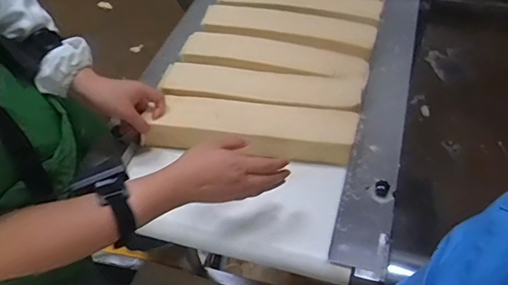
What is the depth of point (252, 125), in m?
0.76
